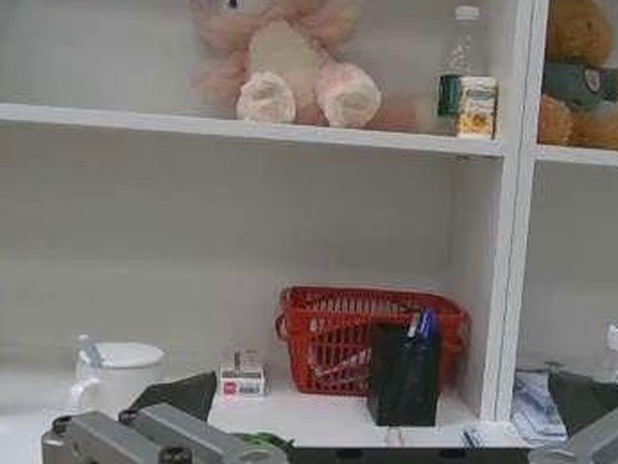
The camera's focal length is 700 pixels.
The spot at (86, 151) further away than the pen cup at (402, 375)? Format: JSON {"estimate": true}
